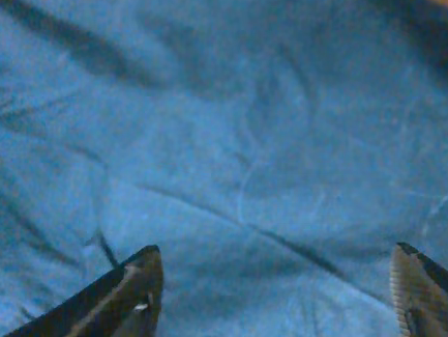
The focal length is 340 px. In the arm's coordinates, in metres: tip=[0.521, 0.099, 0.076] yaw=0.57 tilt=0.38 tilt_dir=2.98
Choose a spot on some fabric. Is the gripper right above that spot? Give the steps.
Fabric: pixel (255, 115)
Where the gripper would land: (321, 188)
Error right in the picture ≈ -0.037 m
Error up in the picture ≈ 0.037 m
Picture right, in the arm's axes = (cos(yaw), sin(yaw)) = (cos(0.57), sin(0.57)) = (0.842, 0.540)
Picture up, in the arm's axes = (-sin(yaw), cos(yaw)) = (-0.540, 0.842)
Move = error right × picture right + error up × picture up = -0.037 × (0.842, 0.540) + 0.037 × (-0.540, 0.842) = (-0.051, 0.011) m
Goal = tip + move = (0.521, 0.099) + (-0.051, 0.011) = (0.470, 0.110) m
Distance to move = √((-0.051)² + 0.011²) = 0.052 m
Lined up (within 0.02 m)? 0.052 ≥ 0.02, so no
